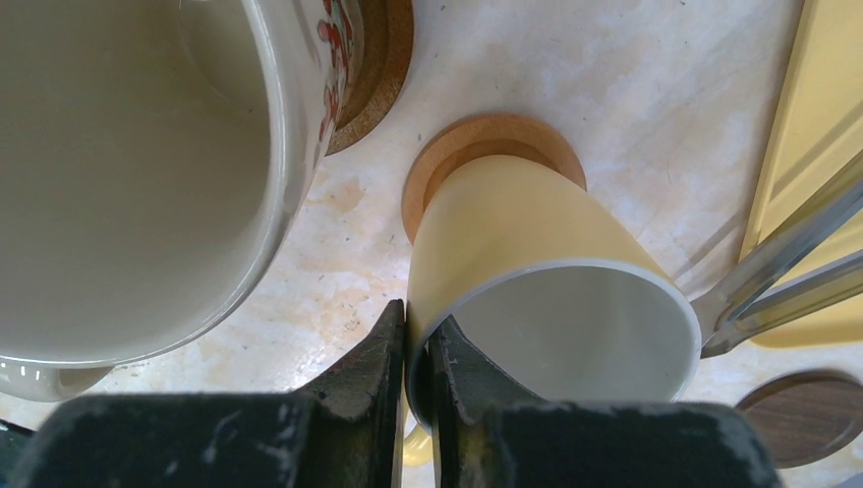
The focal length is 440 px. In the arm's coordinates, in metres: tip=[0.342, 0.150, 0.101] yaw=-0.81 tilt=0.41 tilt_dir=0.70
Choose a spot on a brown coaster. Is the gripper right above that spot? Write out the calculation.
Brown coaster: pixel (508, 134)
Going straight down, the gripper lands at: (420, 307)
Error right in the picture: about 0.040 m
Error up in the picture: about 0.043 m
Picture right, in the arm's axes = (cos(yaw), sin(yaw)) = (cos(-0.81), sin(-0.81)) = (0.689, -0.724)
Picture up, in the arm's axes = (-sin(yaw), cos(yaw)) = (0.724, 0.689)
Move = error right * picture right + error up * picture up = 0.040 * (0.689, -0.724) + 0.043 * (0.724, 0.689) = (0.059, 0.001) m
Goal = tip + move = (0.342, 0.150) + (0.059, 0.001) = (0.401, 0.151) m
Distance to move = sqrt(0.059^2 + 0.001^2) = 0.059 m
Lined up (within 0.02 m)? 0.059 >= 0.02, so no
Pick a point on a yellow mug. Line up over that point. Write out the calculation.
Yellow mug: pixel (562, 299)
Going straight down, the gripper lands at: (420, 307)
Error right in the picture: about 0.057 m
Error up in the picture: about -0.011 m
Picture right, in the arm's axes = (cos(yaw), sin(yaw)) = (cos(-0.81), sin(-0.81)) = (0.689, -0.724)
Picture up, in the arm's axes = (-sin(yaw), cos(yaw)) = (0.724, 0.689)
Move = error right * picture right + error up * picture up = 0.057 * (0.689, -0.724) + (-0.011) * (0.724, 0.689) = (0.031, -0.049) m
Goal = tip + move = (0.342, 0.150) + (0.031, -0.049) = (0.373, 0.101) m
Distance to move = sqrt(0.031^2 + (-0.049)^2) = 0.058 m
Already lined up (within 0.02 m)? 0.058 >= 0.02, so no
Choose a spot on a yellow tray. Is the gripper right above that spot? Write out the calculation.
Yellow tray: pixel (816, 134)
Going straight down, the gripper lands at: (420, 307)
Error right in the picture: about 0.184 m
Error up in the picture: about 0.043 m
Picture right, in the arm's axes = (cos(yaw), sin(yaw)) = (cos(-0.81), sin(-0.81)) = (0.689, -0.724)
Picture up, in the arm's axes = (-sin(yaw), cos(yaw)) = (0.724, 0.689)
Move = error right * picture right + error up * picture up = 0.184 * (0.689, -0.724) + 0.043 * (0.724, 0.689) = (0.158, -0.104) m
Goal = tip + move = (0.342, 0.150) + (0.158, -0.104) = (0.500, 0.046) m
Distance to move = sqrt(0.158^2 + (-0.104)^2) = 0.189 m
Lined up (within 0.02 m)? 0.189 >= 0.02, so no
